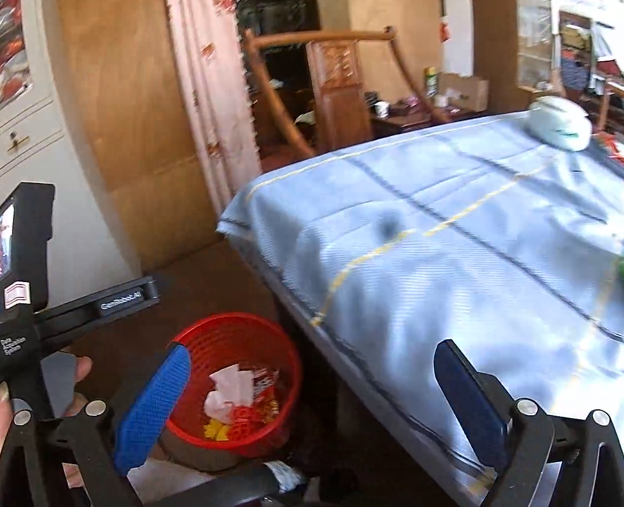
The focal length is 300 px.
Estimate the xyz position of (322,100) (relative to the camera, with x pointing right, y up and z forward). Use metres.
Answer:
(0.030, 0.454, 0.822)

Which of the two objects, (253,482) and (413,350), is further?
(253,482)

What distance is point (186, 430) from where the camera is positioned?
338mm

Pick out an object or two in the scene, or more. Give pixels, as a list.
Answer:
- blue checked cloth (485, 277)

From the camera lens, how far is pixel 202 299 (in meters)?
1.280

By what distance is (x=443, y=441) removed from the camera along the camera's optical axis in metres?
0.124

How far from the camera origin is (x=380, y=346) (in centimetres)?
16.7

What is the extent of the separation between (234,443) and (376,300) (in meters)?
0.242

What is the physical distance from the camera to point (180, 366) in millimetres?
99

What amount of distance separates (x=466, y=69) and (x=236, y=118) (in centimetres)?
195.6

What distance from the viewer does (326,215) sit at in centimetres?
25.5

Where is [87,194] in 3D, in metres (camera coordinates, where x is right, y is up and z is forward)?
(-0.870, 0.234, 0.925)

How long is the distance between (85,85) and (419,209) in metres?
1.542

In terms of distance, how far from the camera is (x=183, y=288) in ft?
4.430

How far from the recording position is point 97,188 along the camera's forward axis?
107.8 cm

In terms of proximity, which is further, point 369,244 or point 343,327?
point 369,244

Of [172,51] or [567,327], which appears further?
[172,51]

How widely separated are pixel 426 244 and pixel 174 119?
1.529 m
